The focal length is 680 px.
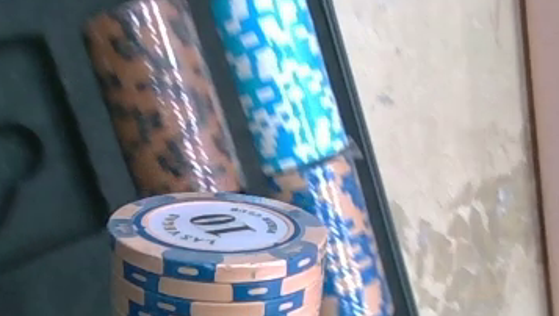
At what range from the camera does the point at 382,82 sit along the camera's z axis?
0.37m

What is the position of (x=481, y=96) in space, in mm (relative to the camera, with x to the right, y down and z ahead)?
(118, -35, 417)

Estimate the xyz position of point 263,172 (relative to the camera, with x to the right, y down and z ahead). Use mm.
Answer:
(-6, 6, 258)

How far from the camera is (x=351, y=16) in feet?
1.20

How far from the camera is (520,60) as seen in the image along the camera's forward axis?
0.44 meters

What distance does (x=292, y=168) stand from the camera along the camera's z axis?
0.833 ft

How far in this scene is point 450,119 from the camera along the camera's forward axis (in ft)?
1.31

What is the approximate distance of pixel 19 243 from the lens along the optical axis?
214 mm

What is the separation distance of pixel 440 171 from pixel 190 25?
0.20 m

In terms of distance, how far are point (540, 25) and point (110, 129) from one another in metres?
0.30

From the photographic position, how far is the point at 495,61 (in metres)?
0.43

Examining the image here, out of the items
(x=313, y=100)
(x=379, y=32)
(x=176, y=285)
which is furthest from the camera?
(x=379, y=32)

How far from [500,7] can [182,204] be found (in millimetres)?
353

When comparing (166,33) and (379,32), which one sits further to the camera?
(379,32)

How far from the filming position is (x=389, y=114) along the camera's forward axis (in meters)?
0.37

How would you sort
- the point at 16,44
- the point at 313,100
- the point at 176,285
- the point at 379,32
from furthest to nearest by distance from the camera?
the point at 379,32, the point at 313,100, the point at 16,44, the point at 176,285

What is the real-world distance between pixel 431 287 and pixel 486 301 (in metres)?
0.05

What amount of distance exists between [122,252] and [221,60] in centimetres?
15.1

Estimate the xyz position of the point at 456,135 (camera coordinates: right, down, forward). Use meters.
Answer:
(0.100, -0.012, 0.402)

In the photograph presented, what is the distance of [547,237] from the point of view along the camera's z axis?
431 millimetres

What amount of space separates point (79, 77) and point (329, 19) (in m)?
0.11

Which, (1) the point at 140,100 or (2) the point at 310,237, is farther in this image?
(1) the point at 140,100

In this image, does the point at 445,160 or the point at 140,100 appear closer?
the point at 140,100
